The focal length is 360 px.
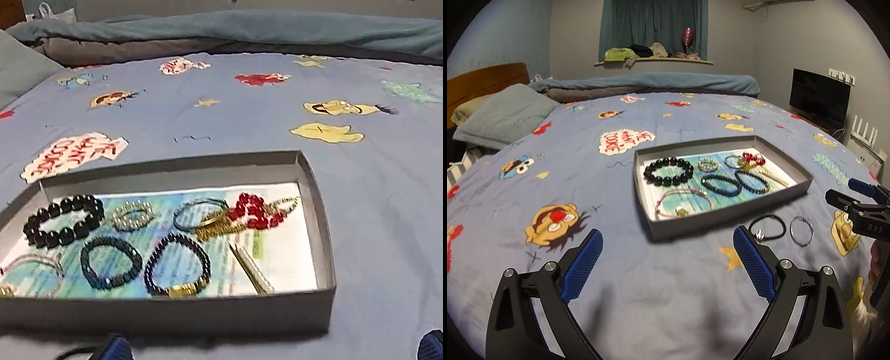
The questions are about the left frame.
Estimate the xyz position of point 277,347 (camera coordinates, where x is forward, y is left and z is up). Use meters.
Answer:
(0.179, -0.029, -0.091)

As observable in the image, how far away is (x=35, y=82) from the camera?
104.4cm

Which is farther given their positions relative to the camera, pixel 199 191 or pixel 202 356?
pixel 199 191

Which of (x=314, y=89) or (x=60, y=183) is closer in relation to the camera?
(x=60, y=183)

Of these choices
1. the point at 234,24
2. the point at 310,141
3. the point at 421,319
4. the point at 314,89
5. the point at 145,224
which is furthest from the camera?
the point at 234,24

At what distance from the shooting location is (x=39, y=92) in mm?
903

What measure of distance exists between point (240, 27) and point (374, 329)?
3.808 feet

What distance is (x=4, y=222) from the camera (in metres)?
0.317

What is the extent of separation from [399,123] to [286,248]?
14.40 inches

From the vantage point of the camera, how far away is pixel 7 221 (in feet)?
1.051

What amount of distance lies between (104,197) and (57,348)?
0.197 meters

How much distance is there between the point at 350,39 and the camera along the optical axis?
1.083 meters

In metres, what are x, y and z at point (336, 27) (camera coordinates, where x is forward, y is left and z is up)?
(1.109, -0.372, 0.537)

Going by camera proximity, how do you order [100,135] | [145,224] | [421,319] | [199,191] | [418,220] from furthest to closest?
1. [100,135]
2. [199,191]
3. [145,224]
4. [418,220]
5. [421,319]

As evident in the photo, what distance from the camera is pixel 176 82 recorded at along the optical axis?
83.6 centimetres

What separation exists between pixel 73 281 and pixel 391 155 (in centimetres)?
36.5

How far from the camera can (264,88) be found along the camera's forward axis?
0.727m

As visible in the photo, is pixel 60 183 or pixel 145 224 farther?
pixel 60 183

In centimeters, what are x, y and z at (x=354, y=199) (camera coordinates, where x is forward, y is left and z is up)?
(31.4, -12.2, -1.6)

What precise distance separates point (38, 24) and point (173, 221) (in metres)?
1.419

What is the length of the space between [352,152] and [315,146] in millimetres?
47

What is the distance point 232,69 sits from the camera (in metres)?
0.932

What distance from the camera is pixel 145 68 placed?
3.358ft
